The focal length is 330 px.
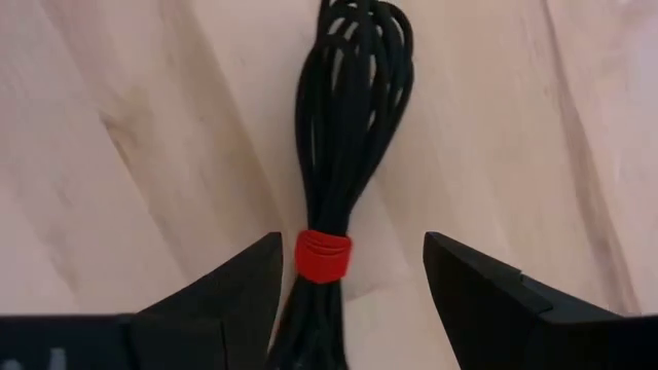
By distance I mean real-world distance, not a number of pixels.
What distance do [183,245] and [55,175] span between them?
0.183 ft

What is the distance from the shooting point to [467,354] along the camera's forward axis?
0.268ft

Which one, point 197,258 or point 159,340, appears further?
point 197,258

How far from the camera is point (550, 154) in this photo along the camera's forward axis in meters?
0.144

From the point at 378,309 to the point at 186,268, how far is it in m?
0.085

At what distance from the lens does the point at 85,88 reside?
0.126 m

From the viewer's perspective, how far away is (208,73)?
12.8 centimetres

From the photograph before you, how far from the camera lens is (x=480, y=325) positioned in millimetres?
76

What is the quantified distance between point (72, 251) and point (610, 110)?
0.766 ft

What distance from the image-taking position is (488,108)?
0.454ft

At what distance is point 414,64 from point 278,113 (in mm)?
58

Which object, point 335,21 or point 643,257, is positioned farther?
point 643,257

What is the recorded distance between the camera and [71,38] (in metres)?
0.123

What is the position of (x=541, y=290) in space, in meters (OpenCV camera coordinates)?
(0.044, 0.021, 0.068)

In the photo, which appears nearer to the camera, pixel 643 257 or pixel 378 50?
pixel 378 50

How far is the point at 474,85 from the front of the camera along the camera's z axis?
0.448 feet

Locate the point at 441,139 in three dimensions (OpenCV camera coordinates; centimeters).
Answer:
(4.8, -2.0, 13.9)
